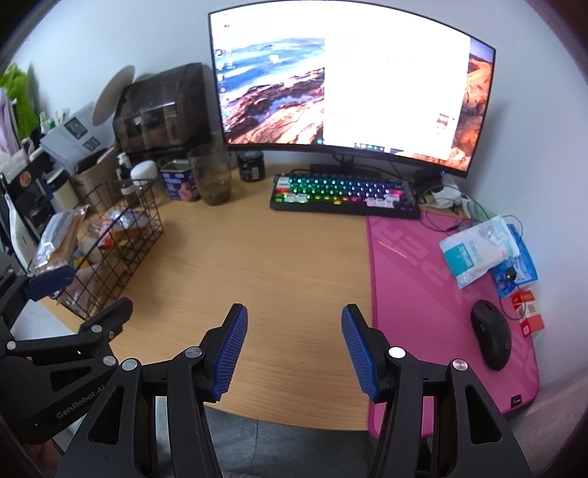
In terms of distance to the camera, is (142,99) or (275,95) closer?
(275,95)

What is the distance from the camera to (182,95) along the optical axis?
400 millimetres

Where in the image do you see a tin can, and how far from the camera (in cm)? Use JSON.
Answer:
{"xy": [178, 182], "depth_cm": 44.5}

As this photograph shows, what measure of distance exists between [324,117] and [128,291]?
473 mm

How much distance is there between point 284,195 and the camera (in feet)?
1.47

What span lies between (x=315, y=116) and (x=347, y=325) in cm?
39.0

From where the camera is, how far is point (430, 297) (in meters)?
0.29

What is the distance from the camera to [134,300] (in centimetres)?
30.1

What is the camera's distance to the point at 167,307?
29.5 cm

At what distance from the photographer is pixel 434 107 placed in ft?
0.99

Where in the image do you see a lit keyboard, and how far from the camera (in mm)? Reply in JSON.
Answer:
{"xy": [342, 193], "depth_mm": 443}

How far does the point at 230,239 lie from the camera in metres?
0.40

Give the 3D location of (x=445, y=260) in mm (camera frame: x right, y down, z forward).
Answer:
(275, 24, 343)

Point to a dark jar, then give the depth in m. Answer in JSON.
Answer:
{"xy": [251, 166], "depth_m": 0.502}

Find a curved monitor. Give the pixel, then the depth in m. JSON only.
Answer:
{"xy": [346, 88], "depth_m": 0.323}

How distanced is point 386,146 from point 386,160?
32mm

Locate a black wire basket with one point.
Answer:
[125, 243]

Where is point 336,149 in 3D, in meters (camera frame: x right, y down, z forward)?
(0.086, -0.195, 0.417)

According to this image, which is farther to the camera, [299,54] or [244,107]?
[244,107]

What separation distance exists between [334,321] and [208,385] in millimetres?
242

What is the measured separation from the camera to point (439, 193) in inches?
17.80

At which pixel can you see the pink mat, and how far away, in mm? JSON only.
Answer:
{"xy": [415, 294], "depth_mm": 302}
